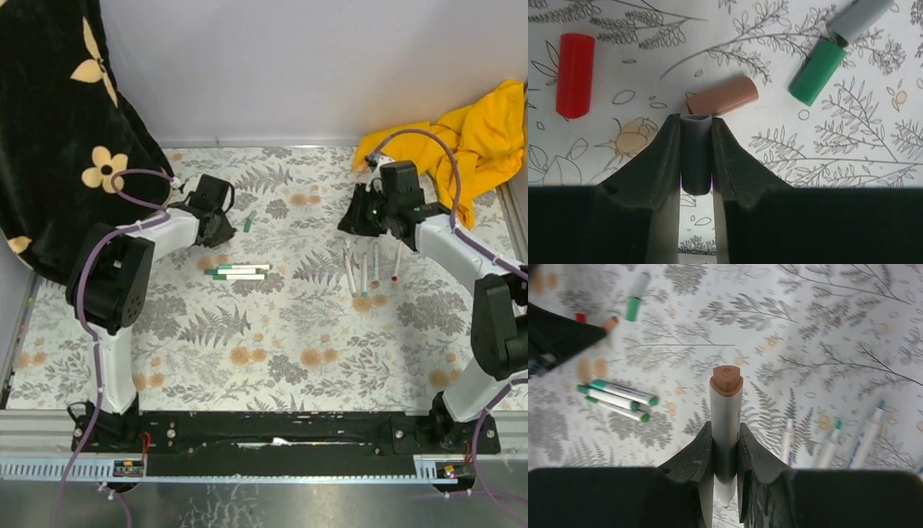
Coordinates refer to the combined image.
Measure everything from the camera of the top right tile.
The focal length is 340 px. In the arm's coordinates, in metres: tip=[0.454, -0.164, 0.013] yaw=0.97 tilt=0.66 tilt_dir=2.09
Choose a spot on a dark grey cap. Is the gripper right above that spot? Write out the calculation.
Dark grey cap: at (695, 146)
Spot straight below the gripper: (694, 118)
Gap right in the image ≈ -0.008 m
Gap up in the image ≈ 0.002 m
Image right, in the arm's axes = (cos(yaw), sin(yaw)) = (cos(0.97), sin(0.97)) = (0.565, 0.825)
Image up, in the arm's axes = (-sin(yaw), cos(yaw)) = (-0.825, 0.565)
Move = gap right · image right + gap up · image up = -0.008 · (0.565, 0.825) + 0.002 · (-0.825, 0.565) = (-0.006, -0.005) m
New position = tip + move = (0.454, -0.164) + (-0.006, -0.005) = (0.448, -0.169) m
Length of the move = √((-0.006)² + (-0.005)²) = 0.008 m
Lined up (within 0.02 m)? 0.008 < 0.02, so yes
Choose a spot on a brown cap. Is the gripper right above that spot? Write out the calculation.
Brown cap: at (722, 94)
Spot straight below the gripper: (694, 118)
Gap right in the image ≈ 0.011 m
Gap up in the image ≈ 0.012 m
Image right, in the arm's axes = (cos(yaw), sin(yaw)) = (cos(0.97), sin(0.97)) = (0.565, 0.825)
Image up, in the arm's axes = (-sin(yaw), cos(yaw)) = (-0.825, 0.565)
Move = gap right · image right + gap up · image up = 0.011 · (0.565, 0.825) + 0.012 · (-0.825, 0.565) = (-0.004, 0.016) m
New position = tip + move = (0.454, -0.164) + (-0.004, 0.016) = (0.450, -0.148) m
Length of the move = √((-0.004)² + 0.016²) = 0.016 m
Lined up (within 0.02 m)? 0.016 < 0.02, so yes
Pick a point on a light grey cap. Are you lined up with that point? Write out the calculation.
Light grey cap: at (860, 15)
Spot straight below the gripper: (694, 118)
Gap right in the image ≈ 0.076 m
Gap up in the image ≈ 0.045 m
Image right, in the arm's axes = (cos(yaw), sin(yaw)) = (cos(0.97), sin(0.97)) = (0.565, 0.825)
Image up, in the arm's axes = (-sin(yaw), cos(yaw)) = (-0.825, 0.565)
Move = gap right · image right + gap up · image up = 0.076 · (0.565, 0.825) + 0.045 · (-0.825, 0.565) = (0.006, 0.088) m
New position = tip + move = (0.454, -0.164) + (0.006, 0.088) = (0.460, -0.076) m
Length of the move = √(0.006² + 0.088²) = 0.088 m
Lined up (within 0.02 m)? 0.088 ≥ 0.02, so no
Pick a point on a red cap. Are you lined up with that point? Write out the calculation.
Red cap: at (575, 76)
Spot straight below the gripper: (694, 118)
Gap right in the image ≈ -0.048 m
Gap up in the image ≈ 0.025 m
Image right, in the arm's axes = (cos(yaw), sin(yaw)) = (cos(0.97), sin(0.97)) = (0.565, 0.825)
Image up, in the arm's axes = (-sin(yaw), cos(yaw)) = (-0.825, 0.565)
Move = gap right · image right + gap up · image up = -0.048 · (0.565, 0.825) + 0.025 · (-0.825, 0.565) = (-0.048, -0.025) m
New position = tip + move = (0.454, -0.164) + (-0.048, -0.025) = (0.406, -0.189) m
Length of the move = √((-0.048)² + (-0.025)²) = 0.054 m
Lined up (within 0.02 m)? 0.054 ≥ 0.02, so no
